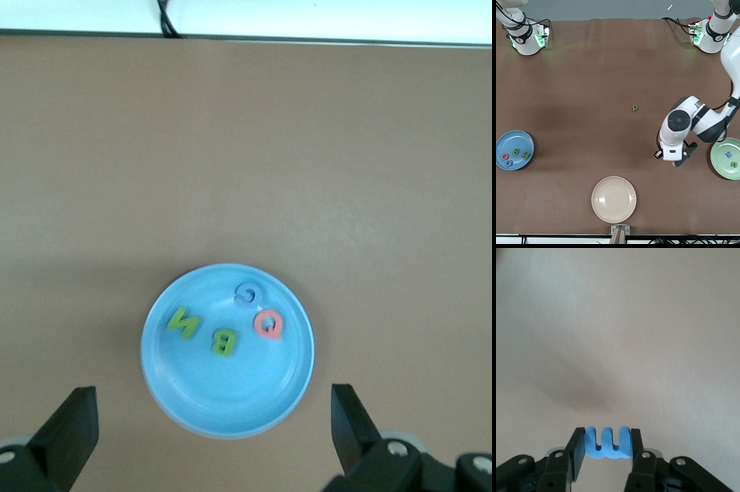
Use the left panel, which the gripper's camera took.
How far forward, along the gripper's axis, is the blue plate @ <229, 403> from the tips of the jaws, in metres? 0.289 m in the pointing direction.
